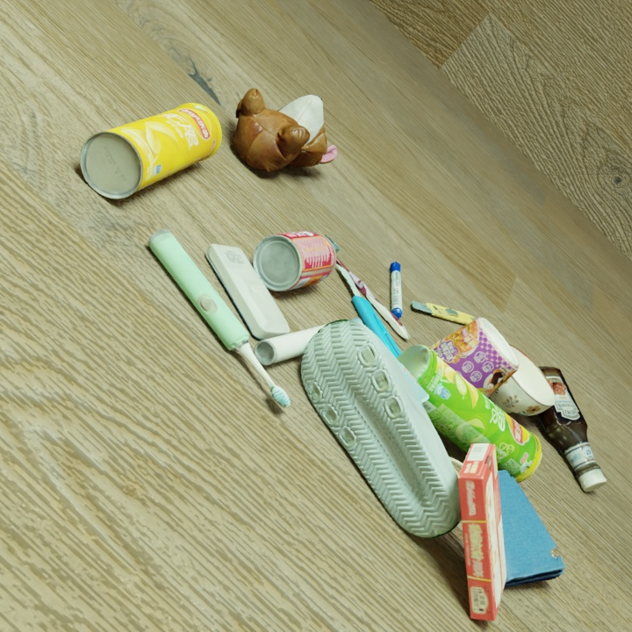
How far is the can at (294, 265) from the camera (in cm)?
95.8
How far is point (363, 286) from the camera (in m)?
1.098
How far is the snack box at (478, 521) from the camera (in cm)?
77.9
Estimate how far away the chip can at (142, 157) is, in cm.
90.6
